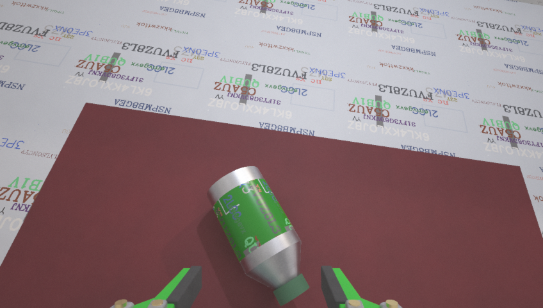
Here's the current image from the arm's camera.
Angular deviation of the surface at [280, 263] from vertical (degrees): 55
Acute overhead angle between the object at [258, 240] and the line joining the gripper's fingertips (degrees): 60
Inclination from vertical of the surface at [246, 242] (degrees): 51
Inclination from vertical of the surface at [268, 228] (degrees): 83
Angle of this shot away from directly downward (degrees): 28
